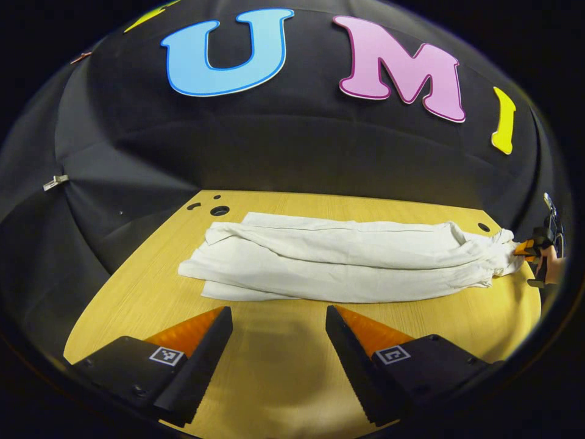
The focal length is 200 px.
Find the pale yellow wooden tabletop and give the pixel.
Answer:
(278, 366)

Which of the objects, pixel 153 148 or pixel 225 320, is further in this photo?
pixel 153 148

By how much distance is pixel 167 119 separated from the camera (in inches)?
14.99

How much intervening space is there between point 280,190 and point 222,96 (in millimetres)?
348

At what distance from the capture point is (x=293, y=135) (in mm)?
430

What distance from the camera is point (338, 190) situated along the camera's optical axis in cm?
55.6

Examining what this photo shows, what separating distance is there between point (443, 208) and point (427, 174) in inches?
7.65

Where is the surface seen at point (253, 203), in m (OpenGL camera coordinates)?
(-0.109, 0.052, -0.541)

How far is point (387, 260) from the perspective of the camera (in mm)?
340

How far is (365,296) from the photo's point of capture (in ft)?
0.901

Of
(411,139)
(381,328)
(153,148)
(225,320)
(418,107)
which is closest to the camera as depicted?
(381,328)

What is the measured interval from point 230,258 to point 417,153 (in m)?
0.531

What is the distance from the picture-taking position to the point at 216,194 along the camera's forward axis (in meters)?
0.595

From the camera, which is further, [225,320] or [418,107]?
[418,107]

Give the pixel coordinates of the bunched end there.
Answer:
[525, 249]

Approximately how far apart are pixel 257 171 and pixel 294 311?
42.4cm

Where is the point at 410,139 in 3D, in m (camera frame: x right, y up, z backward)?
(0.297, 0.224, -0.384)

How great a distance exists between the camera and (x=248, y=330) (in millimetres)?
224

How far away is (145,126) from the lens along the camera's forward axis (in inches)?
15.16
